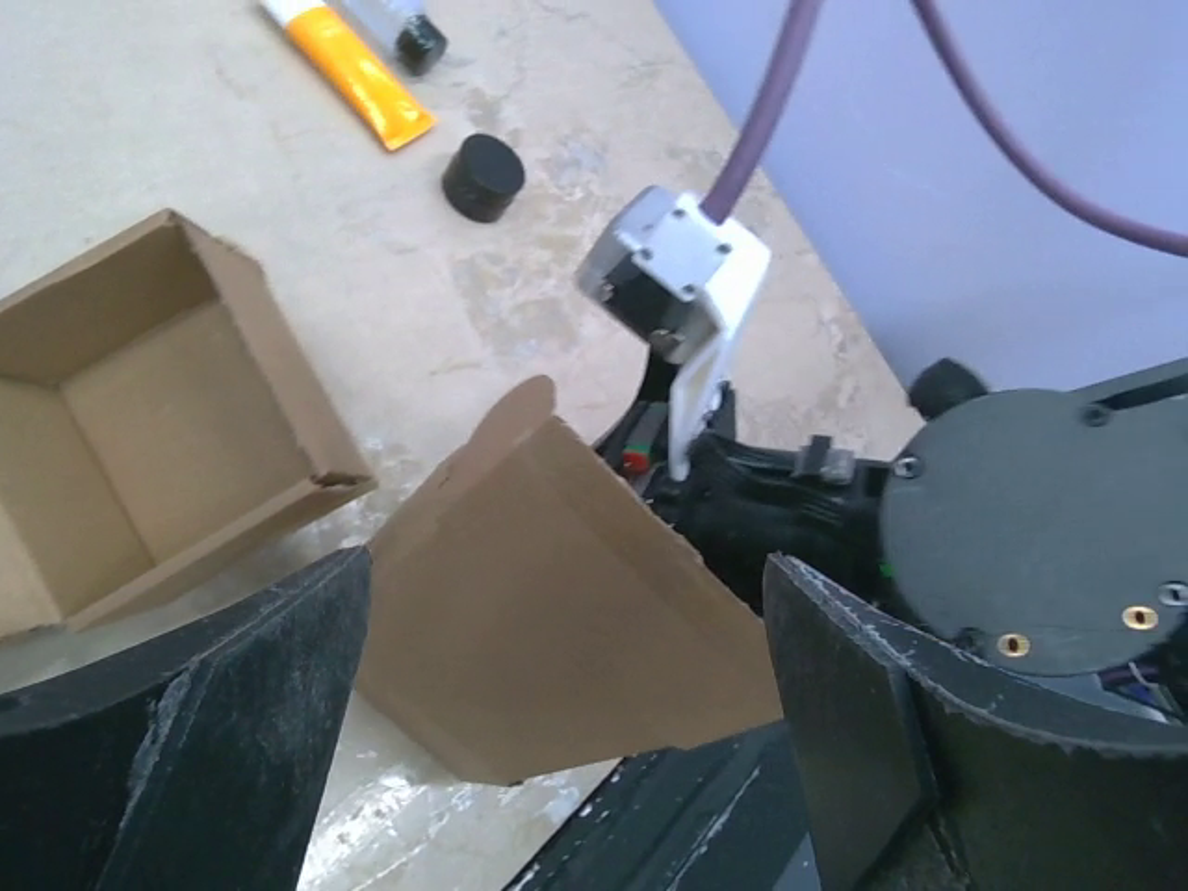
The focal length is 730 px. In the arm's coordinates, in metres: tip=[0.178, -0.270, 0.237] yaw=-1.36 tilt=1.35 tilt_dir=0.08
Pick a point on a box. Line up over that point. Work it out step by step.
Box: pixel (171, 427)
Going straight down, the gripper lands at: (319, 705)
Offset right in the image ~ -0.085 m
Offset up in the image ~ 0.103 m
Image right, in the arm's axes = (cos(yaw), sin(yaw)) = (cos(-1.36), sin(-1.36)) = (0.209, -0.978)
Image up, in the arm's axes = (-sin(yaw), cos(yaw)) = (0.978, 0.209)
Move = offset right * image right + offset up * image up = -0.085 * (0.209, -0.978) + 0.103 * (0.978, 0.209) = (0.083, 0.105) m
New position = tip + move = (0.178, -0.270) + (0.083, 0.105) = (0.261, -0.165) m
Length of the move = sqrt(0.083**2 + 0.105**2) = 0.134 m
Already lined up (within 0.02 m)? 0.134 >= 0.02, so no
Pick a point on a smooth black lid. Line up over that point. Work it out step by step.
Smooth black lid: pixel (485, 175)
Going straight down, the gripper lands at: (319, 705)
Offset right in the image ~ 0.037 m
Offset up in the image ~ 0.309 m
Image right, in the arm's axes = (cos(yaw), sin(yaw)) = (cos(-1.36), sin(-1.36)) = (0.209, -0.978)
Image up, in the arm's axes = (-sin(yaw), cos(yaw)) = (0.978, 0.209)
Move = offset right * image right + offset up * image up = 0.037 * (0.209, -0.978) + 0.309 * (0.978, 0.209) = (0.310, 0.028) m
New position = tip + move = (0.178, -0.270) + (0.310, 0.028) = (0.488, -0.242) m
Length of the move = sqrt(0.310**2 + 0.028**2) = 0.311 m
Already lined up (within 0.02 m)? 0.311 >= 0.02, so no
